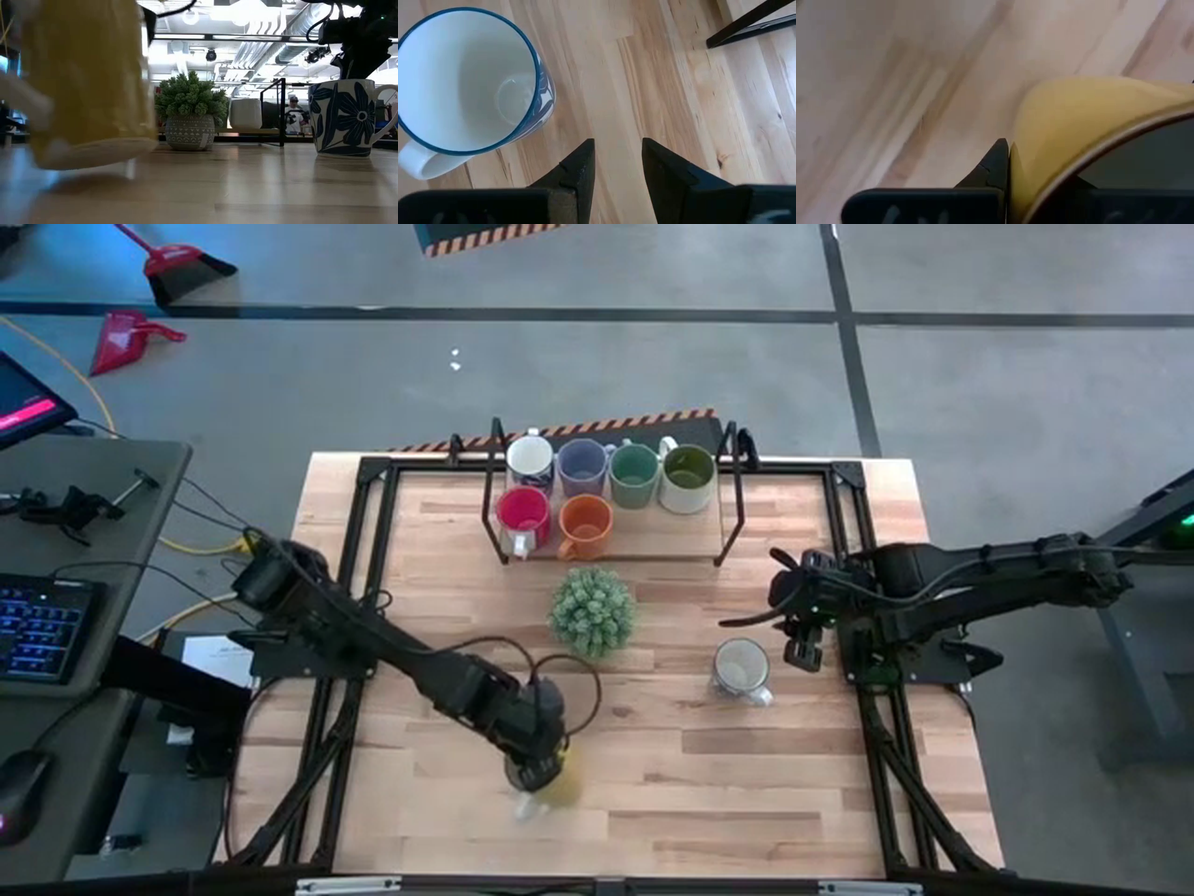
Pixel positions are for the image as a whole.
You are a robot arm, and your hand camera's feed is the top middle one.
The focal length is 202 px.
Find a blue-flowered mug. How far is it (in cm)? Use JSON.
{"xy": [467, 81], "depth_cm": 16.2}
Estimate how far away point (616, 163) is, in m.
0.220
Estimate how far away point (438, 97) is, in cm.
13.7
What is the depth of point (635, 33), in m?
0.228
